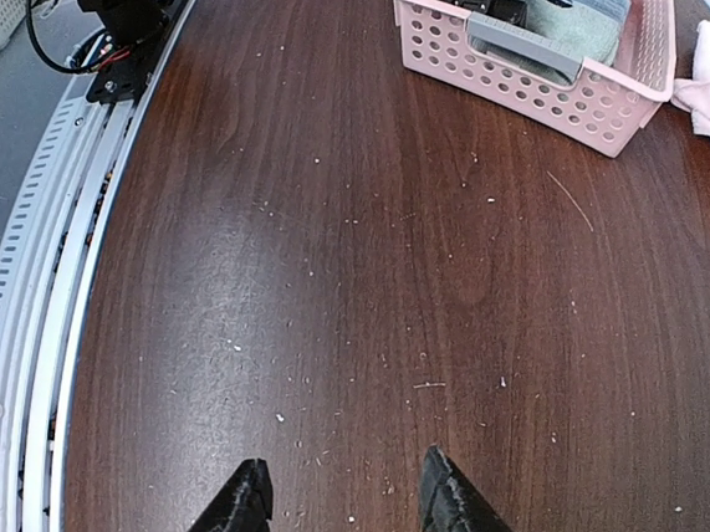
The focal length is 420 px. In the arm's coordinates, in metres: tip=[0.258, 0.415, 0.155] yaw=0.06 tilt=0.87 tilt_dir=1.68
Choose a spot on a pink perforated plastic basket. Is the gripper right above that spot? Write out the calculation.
Pink perforated plastic basket: at (611, 101)
Going straight down, the gripper lands at: (362, 460)
Error right in the picture ≈ 0.178 m
Error up in the picture ≈ 0.200 m
Picture right, in the arm's axes = (cos(yaw), sin(yaw)) = (cos(0.06), sin(0.06)) = (0.998, 0.060)
Picture up, in the arm's axes = (-sin(yaw), cos(yaw)) = (-0.060, 0.998)
Move = error right × picture right + error up × picture up = 0.178 × (0.998, 0.060) + 0.200 × (-0.060, 0.998) = (0.166, 0.210) m
New position = tip + move = (0.258, 0.415) + (0.166, 0.210) = (0.424, 0.625) m
Distance to move = √(0.166² + 0.210²) = 0.268 m
Lined up (within 0.02 m)? 0.268 ≥ 0.02, so no
